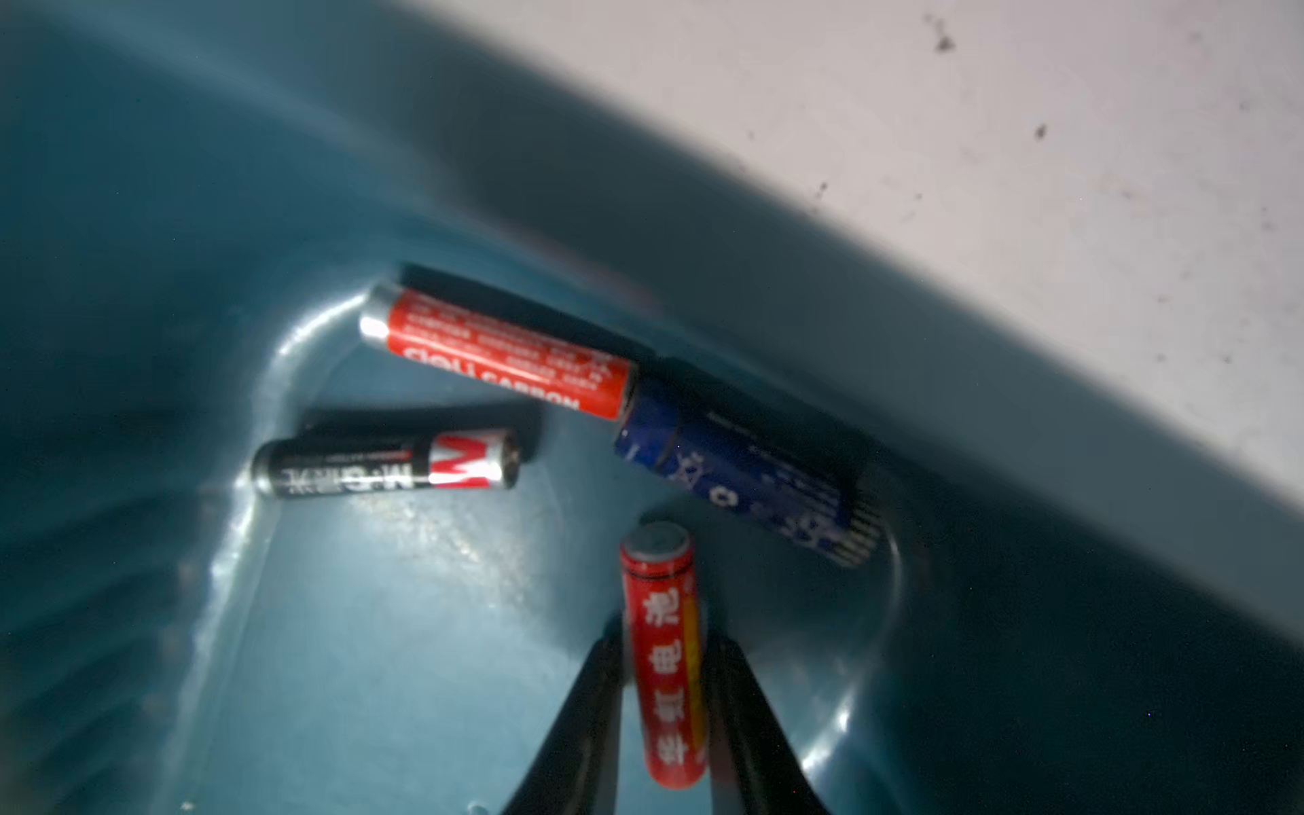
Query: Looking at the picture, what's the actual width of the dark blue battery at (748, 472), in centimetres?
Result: around 1.2 centimetres
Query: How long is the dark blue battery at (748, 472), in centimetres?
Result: around 5.1 centimetres
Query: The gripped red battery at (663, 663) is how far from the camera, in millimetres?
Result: around 82 millimetres
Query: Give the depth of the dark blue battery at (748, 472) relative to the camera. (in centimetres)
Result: around 7.6 centimetres
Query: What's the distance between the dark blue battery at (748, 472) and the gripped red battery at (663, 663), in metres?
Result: around 0.036 metres
